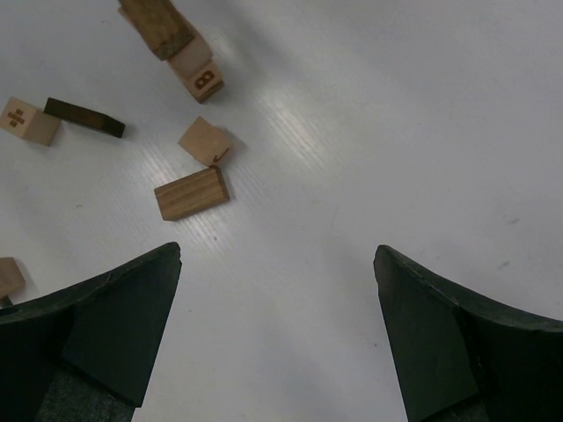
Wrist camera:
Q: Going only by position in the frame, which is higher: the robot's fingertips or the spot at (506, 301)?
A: The robot's fingertips
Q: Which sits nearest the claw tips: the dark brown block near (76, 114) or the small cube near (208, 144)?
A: The small cube
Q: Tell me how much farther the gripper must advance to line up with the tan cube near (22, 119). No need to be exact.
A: 17 centimetres
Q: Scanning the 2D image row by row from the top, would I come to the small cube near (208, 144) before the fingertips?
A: Yes
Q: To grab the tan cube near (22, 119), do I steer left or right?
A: Left
